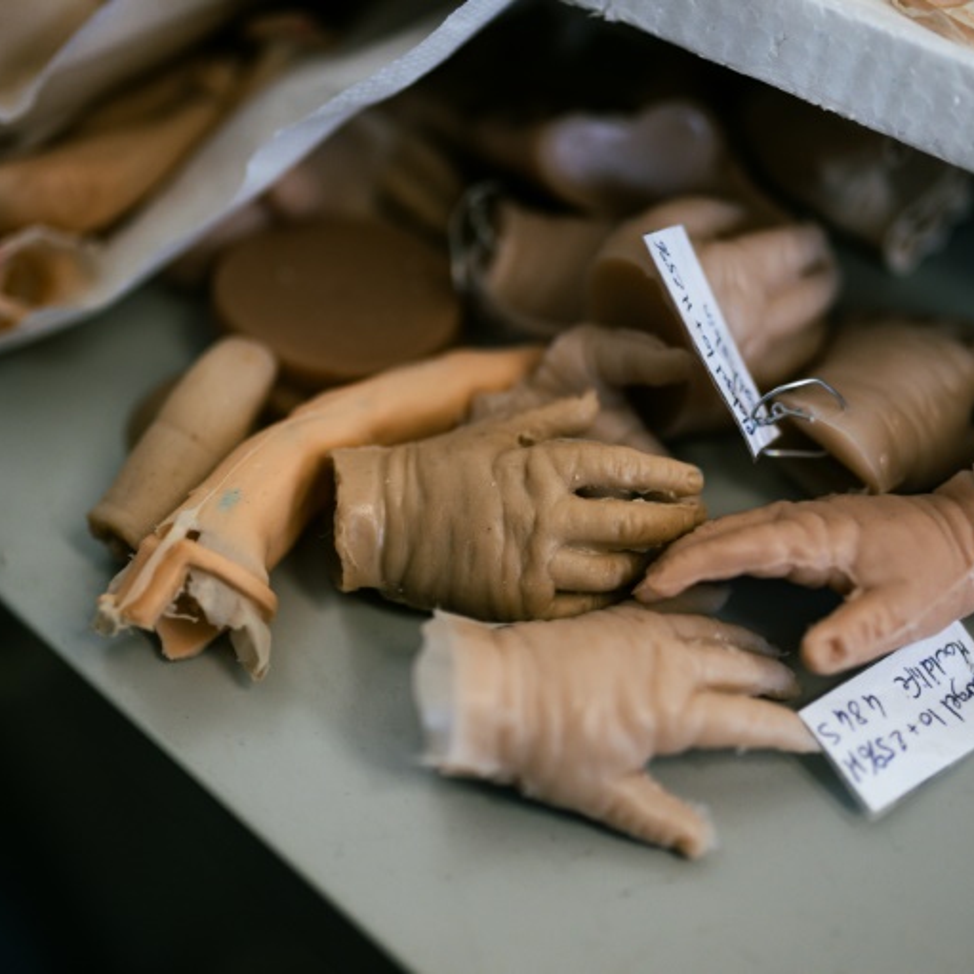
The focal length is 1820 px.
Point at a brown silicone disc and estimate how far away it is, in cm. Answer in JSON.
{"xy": [338, 298], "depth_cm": 38.7}
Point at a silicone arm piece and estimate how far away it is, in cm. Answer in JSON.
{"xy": [281, 502], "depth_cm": 33.1}
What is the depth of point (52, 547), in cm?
35.0
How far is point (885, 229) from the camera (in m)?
0.421
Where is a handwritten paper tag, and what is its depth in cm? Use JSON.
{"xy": [710, 330], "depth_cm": 34.6}
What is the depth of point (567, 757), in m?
0.298
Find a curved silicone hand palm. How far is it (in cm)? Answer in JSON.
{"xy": [601, 708], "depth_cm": 29.9}
